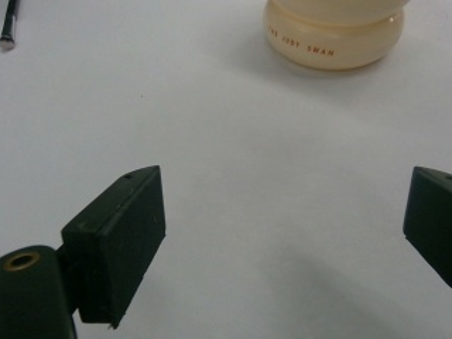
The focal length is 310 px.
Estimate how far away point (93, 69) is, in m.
0.23
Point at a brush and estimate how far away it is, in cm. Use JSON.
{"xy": [7, 23], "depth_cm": 27.3}
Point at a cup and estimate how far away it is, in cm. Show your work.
Location: (336, 34)
Opposite edges: (267, 35), (400, 35)
Apparent span = 400 − 267 = 133 px
True span ≈ 9.0 cm
Distance = focal length × true span ÷ apparent span = 310 × 9.0 ÷ 133 = 21.0 cm
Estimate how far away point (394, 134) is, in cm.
18.1
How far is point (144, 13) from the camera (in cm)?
28.3
